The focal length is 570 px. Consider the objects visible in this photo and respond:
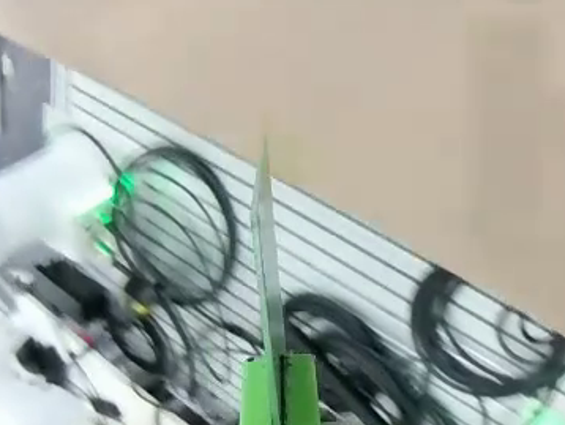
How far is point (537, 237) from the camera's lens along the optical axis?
361 mm

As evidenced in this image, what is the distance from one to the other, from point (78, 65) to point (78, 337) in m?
0.622

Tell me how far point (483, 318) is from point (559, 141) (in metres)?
0.293

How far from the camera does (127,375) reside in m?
0.997

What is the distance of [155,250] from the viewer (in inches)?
33.90

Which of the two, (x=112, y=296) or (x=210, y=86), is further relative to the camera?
(x=112, y=296)

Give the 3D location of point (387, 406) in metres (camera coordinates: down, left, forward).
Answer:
(0.239, -0.129, 0.670)

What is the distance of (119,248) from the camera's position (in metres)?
0.870

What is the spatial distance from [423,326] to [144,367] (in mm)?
596

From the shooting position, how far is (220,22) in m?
0.451

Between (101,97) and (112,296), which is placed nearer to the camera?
(101,97)

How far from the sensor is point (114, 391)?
1.031m

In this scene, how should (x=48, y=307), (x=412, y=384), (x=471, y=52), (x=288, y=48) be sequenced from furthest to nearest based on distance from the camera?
(x=48, y=307)
(x=412, y=384)
(x=288, y=48)
(x=471, y=52)

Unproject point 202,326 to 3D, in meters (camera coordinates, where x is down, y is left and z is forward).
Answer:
(0.175, 0.124, 0.867)

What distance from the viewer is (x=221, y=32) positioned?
1.491ft

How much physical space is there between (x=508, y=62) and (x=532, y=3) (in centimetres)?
4.1

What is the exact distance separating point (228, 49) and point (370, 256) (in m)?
0.297

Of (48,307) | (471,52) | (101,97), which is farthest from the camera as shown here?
(48,307)

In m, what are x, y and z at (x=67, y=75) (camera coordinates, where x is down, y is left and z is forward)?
(-0.214, 0.333, 0.827)

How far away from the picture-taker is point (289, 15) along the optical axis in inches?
16.16

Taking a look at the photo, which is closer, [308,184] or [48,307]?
[308,184]

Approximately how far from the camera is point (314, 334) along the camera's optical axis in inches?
27.65

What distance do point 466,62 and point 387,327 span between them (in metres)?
0.393
